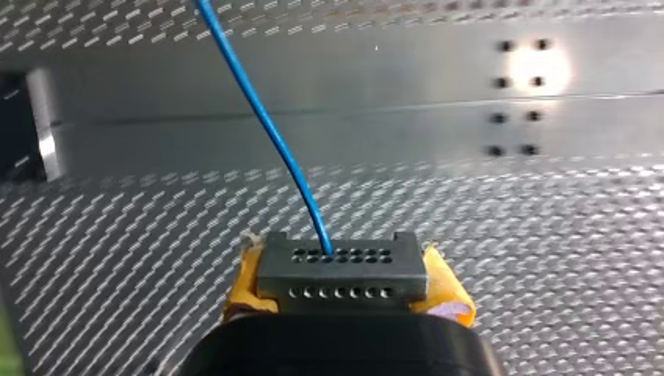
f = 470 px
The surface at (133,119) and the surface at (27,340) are 27cm apart.
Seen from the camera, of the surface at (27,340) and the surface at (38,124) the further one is the surface at (27,340).
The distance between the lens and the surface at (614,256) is 46cm.
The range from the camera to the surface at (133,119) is 43cm.
